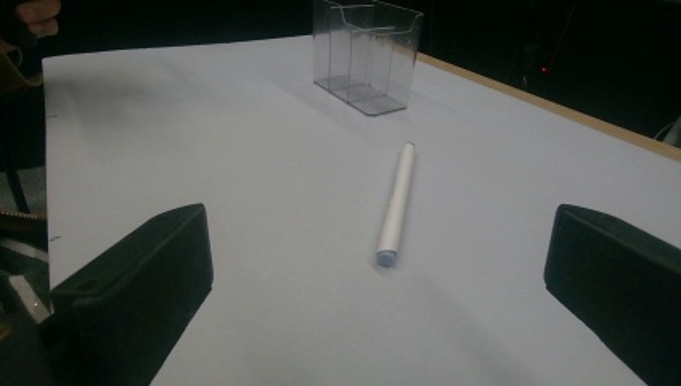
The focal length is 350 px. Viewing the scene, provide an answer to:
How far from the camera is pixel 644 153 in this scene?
0.345m

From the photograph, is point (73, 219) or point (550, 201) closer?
point (73, 219)

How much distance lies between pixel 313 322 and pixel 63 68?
0.490m

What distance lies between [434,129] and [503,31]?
1577mm

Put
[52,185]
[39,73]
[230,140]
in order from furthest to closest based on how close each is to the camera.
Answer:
[39,73], [230,140], [52,185]

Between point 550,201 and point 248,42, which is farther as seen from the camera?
point 248,42

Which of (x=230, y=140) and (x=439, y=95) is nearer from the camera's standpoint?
(x=230, y=140)

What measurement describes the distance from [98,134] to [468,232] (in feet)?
1.070

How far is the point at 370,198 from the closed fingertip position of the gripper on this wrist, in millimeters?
150

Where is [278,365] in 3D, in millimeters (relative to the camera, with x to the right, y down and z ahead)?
(-27, 77, 155)

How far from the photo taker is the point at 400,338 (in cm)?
16.9

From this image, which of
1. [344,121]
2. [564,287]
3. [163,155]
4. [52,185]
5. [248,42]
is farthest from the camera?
[248,42]

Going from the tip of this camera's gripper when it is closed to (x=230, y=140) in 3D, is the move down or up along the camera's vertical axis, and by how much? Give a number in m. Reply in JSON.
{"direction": "up", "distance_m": 0.054}

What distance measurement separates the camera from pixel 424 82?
0.484 metres

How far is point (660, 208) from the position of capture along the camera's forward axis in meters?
0.270

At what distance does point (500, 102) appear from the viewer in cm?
44.1

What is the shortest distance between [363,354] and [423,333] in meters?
0.032

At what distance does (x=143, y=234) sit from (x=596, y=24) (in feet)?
7.097

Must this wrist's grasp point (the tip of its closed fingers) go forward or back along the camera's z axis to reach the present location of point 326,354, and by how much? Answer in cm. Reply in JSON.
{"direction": "forward", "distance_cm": 4.8}

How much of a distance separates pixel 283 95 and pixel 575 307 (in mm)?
389

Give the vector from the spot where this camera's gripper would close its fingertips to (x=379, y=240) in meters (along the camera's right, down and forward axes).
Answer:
(0.015, 0.023, 0.101)

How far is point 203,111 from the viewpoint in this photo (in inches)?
14.57

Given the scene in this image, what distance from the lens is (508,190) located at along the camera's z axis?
0.280 metres

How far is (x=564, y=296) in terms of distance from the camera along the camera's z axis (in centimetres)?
8.4

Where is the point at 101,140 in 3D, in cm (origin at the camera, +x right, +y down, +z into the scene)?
(-20.9, -4.6, 30.5)

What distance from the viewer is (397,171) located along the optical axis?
0.282m

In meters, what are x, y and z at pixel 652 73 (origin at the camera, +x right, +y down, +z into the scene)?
(1.321, -0.504, 1.466)
